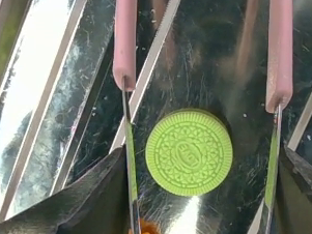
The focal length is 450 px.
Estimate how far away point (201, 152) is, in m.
0.229
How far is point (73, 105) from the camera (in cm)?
23.3
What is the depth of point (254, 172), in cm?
24.0
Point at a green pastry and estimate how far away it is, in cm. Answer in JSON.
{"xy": [189, 152], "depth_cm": 22.9}
